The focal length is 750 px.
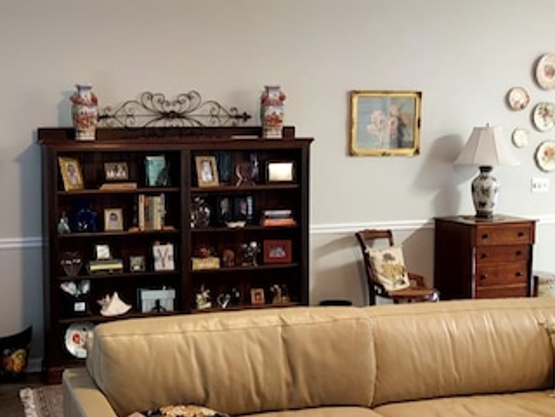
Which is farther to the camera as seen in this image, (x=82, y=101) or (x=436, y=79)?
(x=436, y=79)

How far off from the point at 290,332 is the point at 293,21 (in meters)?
3.02

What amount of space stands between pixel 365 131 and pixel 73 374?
337cm

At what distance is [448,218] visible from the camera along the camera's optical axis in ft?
19.6

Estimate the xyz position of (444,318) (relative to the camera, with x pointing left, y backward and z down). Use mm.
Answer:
(-715, -3386, 479)

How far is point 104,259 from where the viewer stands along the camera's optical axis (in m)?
4.74

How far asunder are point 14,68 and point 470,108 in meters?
3.48

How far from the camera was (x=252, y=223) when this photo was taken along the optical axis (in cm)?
521

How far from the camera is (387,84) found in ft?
19.0

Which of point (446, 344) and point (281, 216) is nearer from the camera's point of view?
point (446, 344)

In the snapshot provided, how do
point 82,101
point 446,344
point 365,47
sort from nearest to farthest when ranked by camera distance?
1. point 446,344
2. point 82,101
3. point 365,47

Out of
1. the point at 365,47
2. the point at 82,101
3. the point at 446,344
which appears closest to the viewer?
the point at 446,344

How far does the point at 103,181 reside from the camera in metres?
4.82

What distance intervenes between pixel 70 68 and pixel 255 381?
2.75m

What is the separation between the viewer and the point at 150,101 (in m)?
5.06

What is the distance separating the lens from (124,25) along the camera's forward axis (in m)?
4.95

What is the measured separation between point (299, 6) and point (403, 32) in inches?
34.2

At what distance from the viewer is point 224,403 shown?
2.91m

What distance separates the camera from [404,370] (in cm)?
325

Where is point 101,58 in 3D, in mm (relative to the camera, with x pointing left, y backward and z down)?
(1171, -4903, -1001)

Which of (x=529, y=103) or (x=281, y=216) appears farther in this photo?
(x=529, y=103)

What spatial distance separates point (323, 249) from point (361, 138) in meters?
0.87

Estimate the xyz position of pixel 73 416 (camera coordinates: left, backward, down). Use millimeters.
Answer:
(768, -2749, 784)
